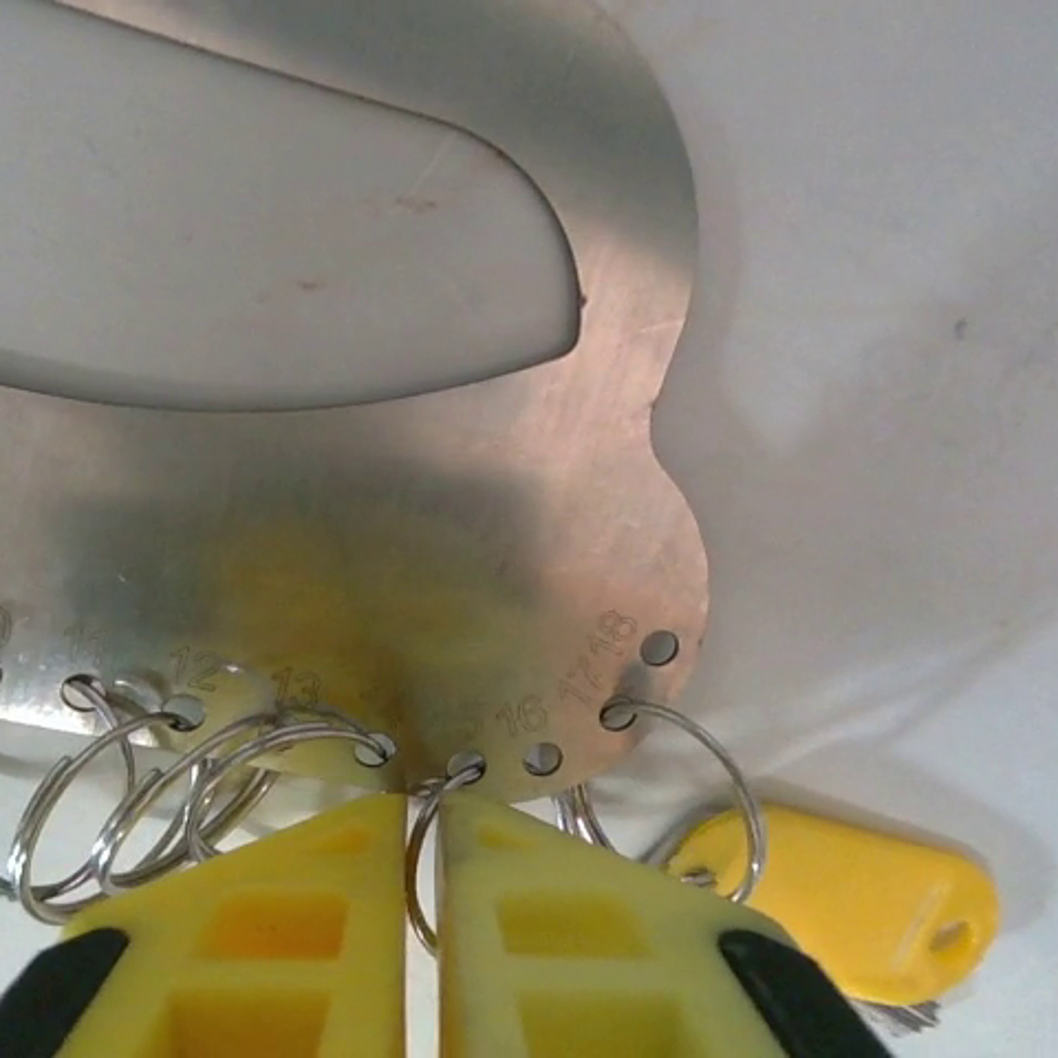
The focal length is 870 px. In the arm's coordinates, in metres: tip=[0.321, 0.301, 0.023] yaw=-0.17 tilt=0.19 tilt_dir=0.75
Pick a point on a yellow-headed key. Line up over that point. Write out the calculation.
Yellow-headed key: pixel (836, 893)
Spot straight below the gripper: (417, 801)
Error right in the image ≈ 0.053 m
Error up in the image ≈ -0.016 m
Image right, in the arm's axes = (cos(yaw), sin(yaw)) = (cos(-0.17), sin(-0.17)) = (0.986, -0.169)
Image up, in the arm's axes = (-sin(yaw), cos(yaw)) = (0.169, 0.986)
Move = error right × image right + error up × image up = 0.053 × (0.986, -0.169) + (-0.016) × (0.169, 0.986) = (0.050, -0.025) m
Goal = tip + move = (0.321, 0.301) + (0.050, -0.025) = (0.371, 0.276) m
Distance to move = √(0.050² + (-0.025)²) = 0.056 m
Lined up already (within 0.02 m)? 0.056 ≥ 0.02, so no
